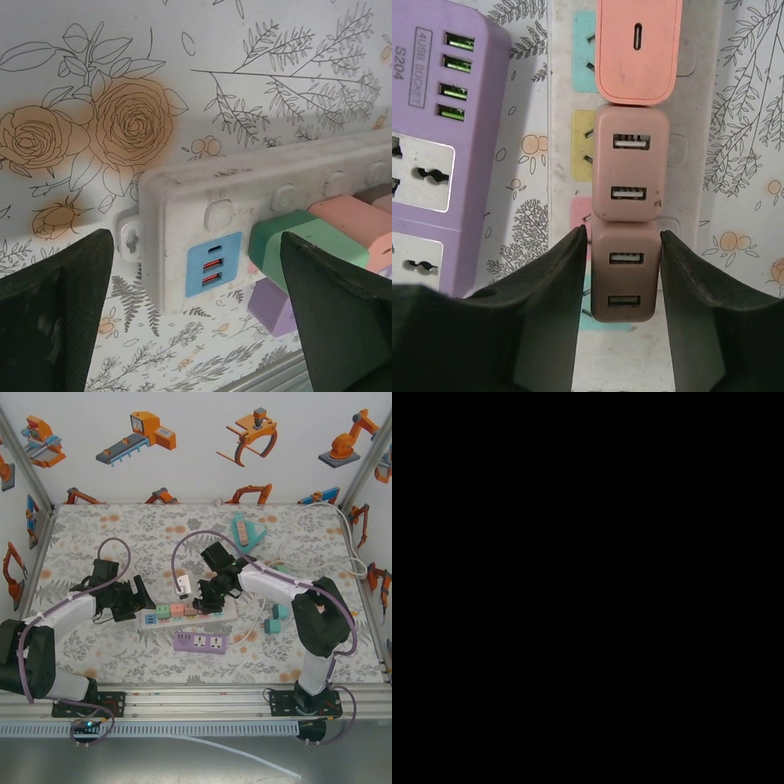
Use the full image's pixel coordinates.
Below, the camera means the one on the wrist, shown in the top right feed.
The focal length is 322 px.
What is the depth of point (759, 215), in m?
0.199
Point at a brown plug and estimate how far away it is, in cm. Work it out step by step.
Location: (625, 285)
Endpoints: (591, 268), (658, 268)
Size in pixels = 658 − 591 = 67 px
Real size ≈ 2.5 cm
Distance from the camera = focal length × real size / size in pixels = 322 × 2.5 / 67 = 12.0 cm
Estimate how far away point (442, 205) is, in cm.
15.7
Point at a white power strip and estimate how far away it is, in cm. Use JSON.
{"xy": [700, 107], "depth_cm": 15.2}
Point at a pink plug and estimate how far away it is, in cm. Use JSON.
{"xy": [623, 167], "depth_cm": 11.0}
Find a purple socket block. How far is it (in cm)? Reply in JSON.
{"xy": [420, 163], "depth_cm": 15.1}
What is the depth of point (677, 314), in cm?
9.2
